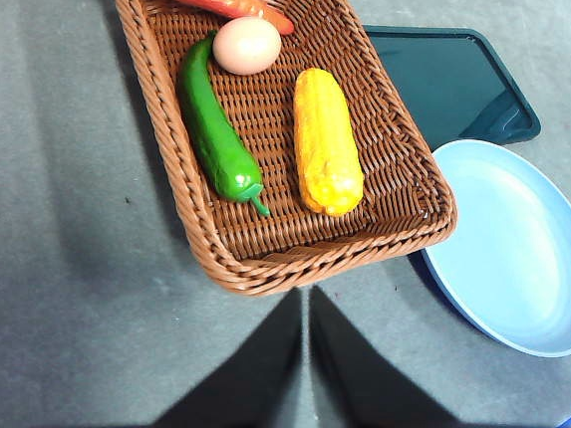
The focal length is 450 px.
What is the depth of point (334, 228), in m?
0.35
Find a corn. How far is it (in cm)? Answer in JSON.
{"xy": [331, 176], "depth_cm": 30.7}
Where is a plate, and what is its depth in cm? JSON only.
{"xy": [516, 266], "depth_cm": 42.0}
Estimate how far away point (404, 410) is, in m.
0.07
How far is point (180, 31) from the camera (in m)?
0.39
